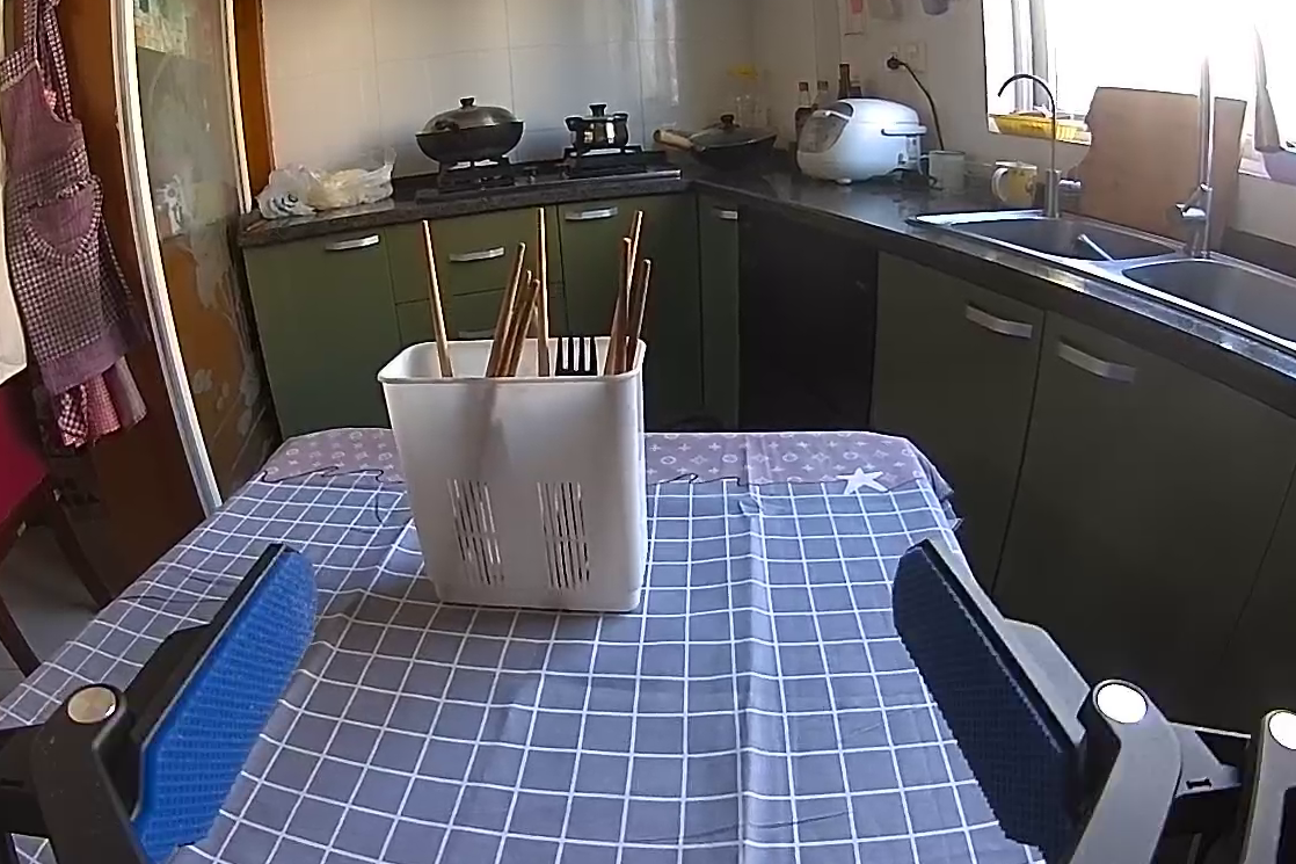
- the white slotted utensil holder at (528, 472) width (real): 0.138 m
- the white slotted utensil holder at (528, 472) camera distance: 0.380 m
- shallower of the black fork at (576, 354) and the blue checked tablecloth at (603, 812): the blue checked tablecloth
